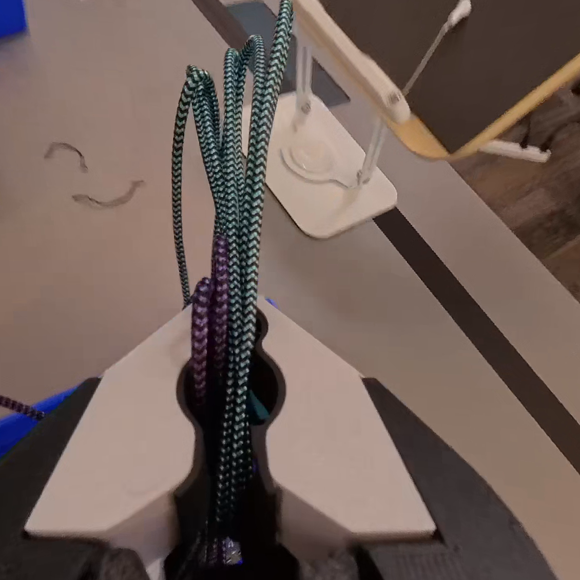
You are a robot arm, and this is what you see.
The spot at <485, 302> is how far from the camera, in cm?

57.1

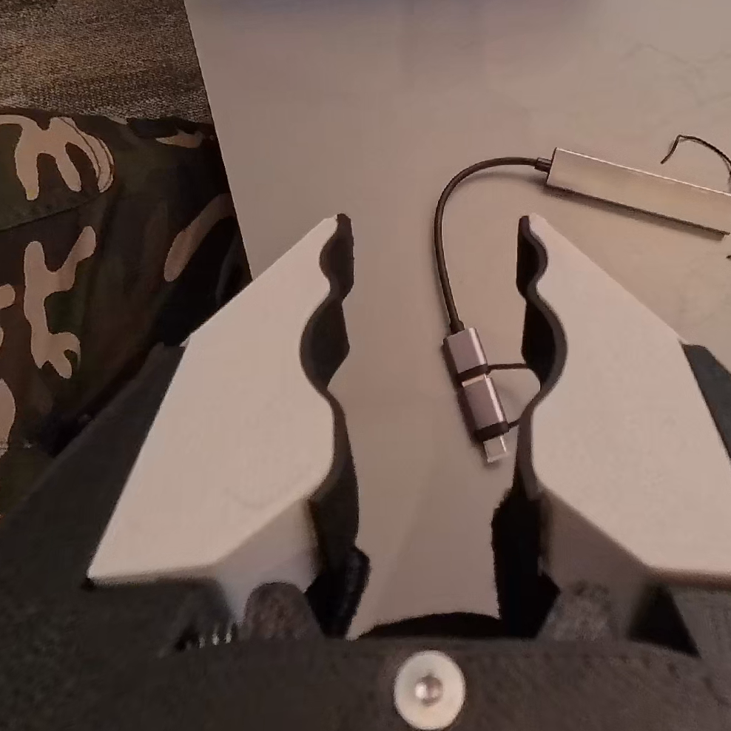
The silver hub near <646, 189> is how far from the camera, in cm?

29.9

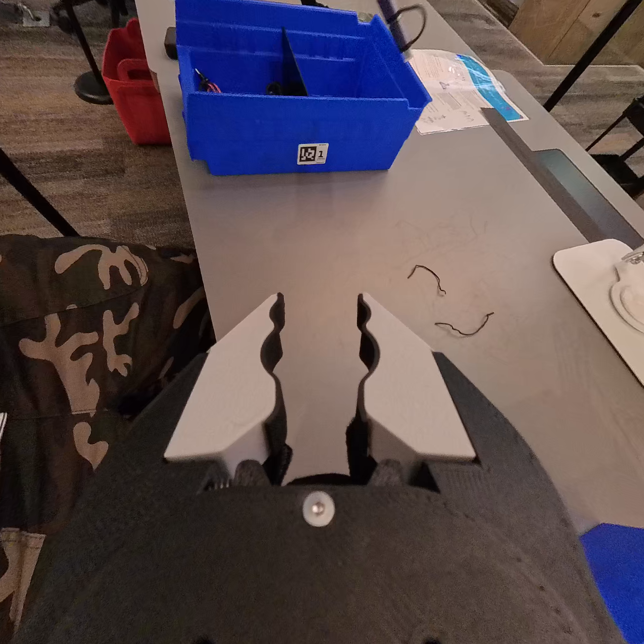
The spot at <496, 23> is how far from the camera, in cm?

259.1

